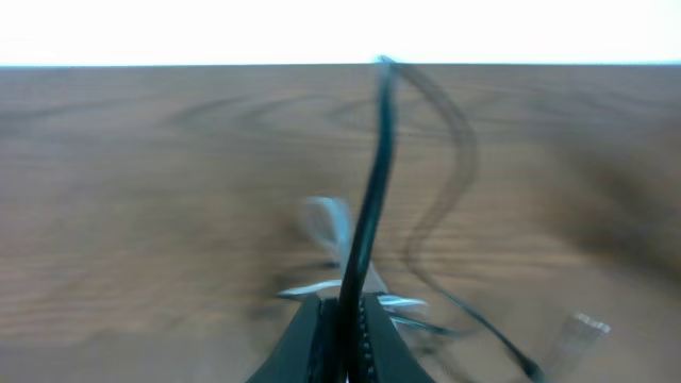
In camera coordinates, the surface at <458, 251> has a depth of 41.1 cm.
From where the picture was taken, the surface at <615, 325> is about 39.6 cm away.
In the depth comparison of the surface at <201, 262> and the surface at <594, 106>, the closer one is the surface at <201, 262>.
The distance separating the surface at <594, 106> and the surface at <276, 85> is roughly 51.5 cm.
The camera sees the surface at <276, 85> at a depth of 49.0 cm.
